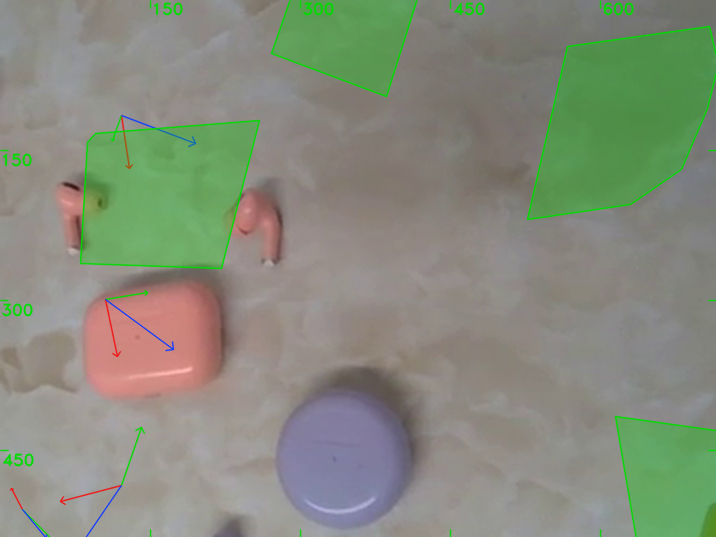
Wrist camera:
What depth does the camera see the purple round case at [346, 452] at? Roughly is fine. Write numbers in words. Two hundred sixty millimetres
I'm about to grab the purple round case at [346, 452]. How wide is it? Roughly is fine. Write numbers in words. Forty-nine millimetres
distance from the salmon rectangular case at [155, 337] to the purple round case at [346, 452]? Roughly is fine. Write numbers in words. Eighty-nine millimetres
